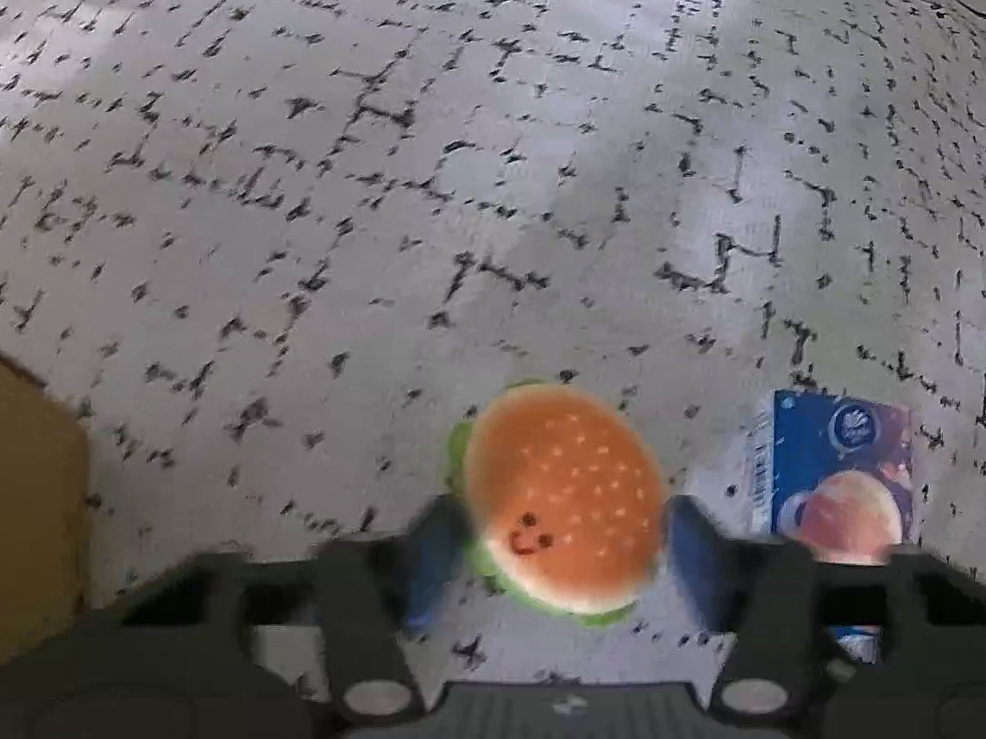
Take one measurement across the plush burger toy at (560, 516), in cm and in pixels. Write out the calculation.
Physical span ≈ 4.9 cm
Edges: (551, 606), (575, 390)
Span in the image = √((575 − 551)² + (606 − 390)²) = 217 px
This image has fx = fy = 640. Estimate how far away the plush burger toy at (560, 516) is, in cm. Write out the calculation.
Depth = focal length × physical span ÷ span in the image = 640 × 4.9 ÷ 217 = 14.5 cm
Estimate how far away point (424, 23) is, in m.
0.24
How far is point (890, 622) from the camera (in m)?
0.07
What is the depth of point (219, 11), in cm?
22.0
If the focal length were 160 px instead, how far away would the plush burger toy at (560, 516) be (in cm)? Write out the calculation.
Depth = focal length × physical span ÷ span in the image = 160 × 4.9 ÷ 217 = 3.6 cm
